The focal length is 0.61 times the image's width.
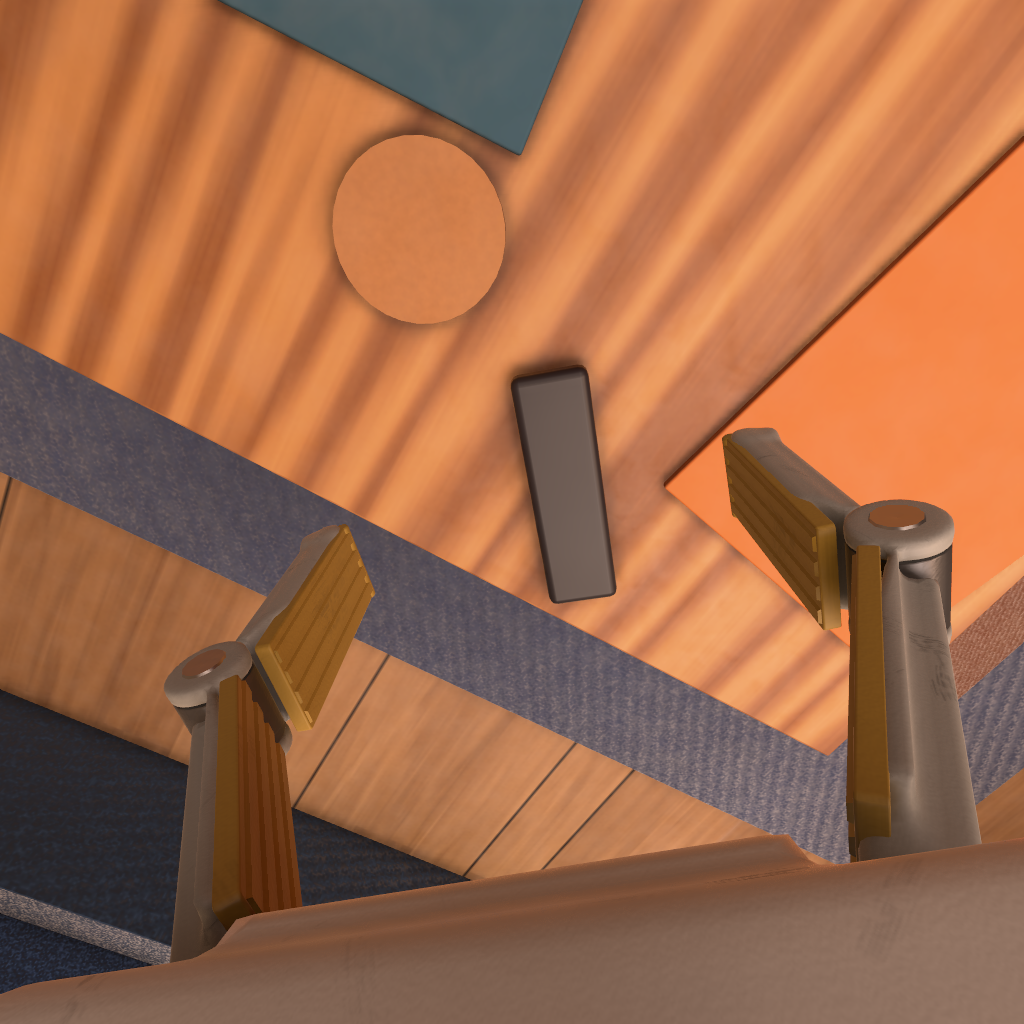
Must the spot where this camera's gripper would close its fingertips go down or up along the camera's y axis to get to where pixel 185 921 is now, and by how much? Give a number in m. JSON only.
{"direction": "down", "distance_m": 0.048}

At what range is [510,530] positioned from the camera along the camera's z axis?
0.46 metres

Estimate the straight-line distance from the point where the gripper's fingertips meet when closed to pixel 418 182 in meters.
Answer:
0.27

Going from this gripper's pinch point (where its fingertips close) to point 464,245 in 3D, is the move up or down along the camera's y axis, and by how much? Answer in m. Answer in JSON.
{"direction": "up", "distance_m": 0.161}

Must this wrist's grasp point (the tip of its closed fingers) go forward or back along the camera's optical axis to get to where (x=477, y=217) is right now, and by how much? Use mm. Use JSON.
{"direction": "forward", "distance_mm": 192}

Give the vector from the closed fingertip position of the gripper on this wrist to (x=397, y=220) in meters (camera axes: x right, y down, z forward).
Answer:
(-0.073, -0.174, 0.193)

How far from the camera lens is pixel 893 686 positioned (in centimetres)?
8.1

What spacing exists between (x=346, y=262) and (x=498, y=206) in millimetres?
95

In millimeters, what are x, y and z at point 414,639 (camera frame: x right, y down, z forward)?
(-166, 217, 1086)

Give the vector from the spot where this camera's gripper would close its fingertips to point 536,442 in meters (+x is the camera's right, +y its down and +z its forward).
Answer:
(0.009, -0.052, 0.241)

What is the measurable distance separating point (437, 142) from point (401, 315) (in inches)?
3.74

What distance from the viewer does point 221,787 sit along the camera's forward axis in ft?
0.32

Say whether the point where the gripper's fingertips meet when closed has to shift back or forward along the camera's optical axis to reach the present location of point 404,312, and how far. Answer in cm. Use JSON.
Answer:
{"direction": "forward", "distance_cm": 21.5}

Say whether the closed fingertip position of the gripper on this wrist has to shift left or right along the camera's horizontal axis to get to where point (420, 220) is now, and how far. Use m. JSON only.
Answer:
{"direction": "left", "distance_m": 0.060}

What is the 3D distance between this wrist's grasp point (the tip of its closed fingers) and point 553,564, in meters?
0.28

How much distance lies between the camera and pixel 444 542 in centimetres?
46.6

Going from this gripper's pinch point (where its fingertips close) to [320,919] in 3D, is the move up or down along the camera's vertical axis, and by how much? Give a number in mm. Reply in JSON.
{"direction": "down", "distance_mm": 31}

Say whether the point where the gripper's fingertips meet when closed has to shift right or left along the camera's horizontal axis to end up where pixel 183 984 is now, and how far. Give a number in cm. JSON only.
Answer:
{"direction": "left", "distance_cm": 3.3}

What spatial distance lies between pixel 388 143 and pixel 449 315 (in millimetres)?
96

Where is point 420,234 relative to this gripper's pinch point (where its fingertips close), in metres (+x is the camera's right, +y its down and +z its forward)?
(-0.060, -0.167, 0.196)
